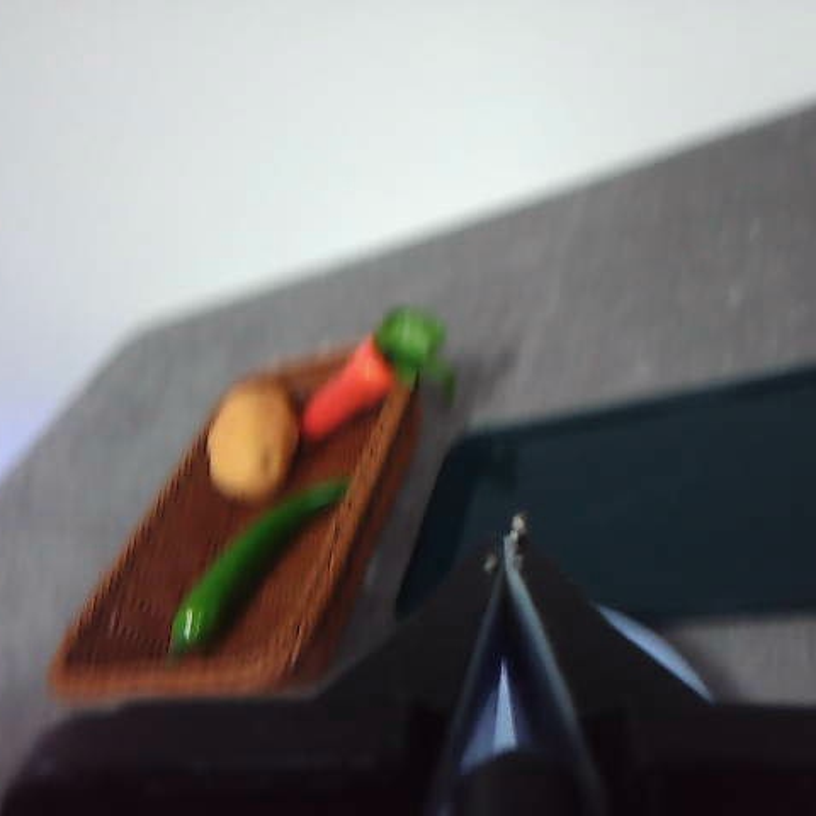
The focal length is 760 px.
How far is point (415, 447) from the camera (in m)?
0.560
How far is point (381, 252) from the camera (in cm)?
87.3
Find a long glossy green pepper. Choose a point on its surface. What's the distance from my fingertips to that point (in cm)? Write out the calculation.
Where the fingertips would meet: pixel (504, 553), depth ≈ 13.4 cm
Long glossy green pepper: pixel (237, 573), depth ≈ 48.0 cm
Ahead = object depth - fingertip depth = 48.0 - 13.4 = 34.6 cm
Right of the fingertips ≈ -16.7 cm
Down from the fingertips ≈ 7.9 cm
Total distance = √(ahead² + right² + down²) = √(34.6² + (-16.7)² + 7.9²) = 39.2 cm
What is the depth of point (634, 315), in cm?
56.3
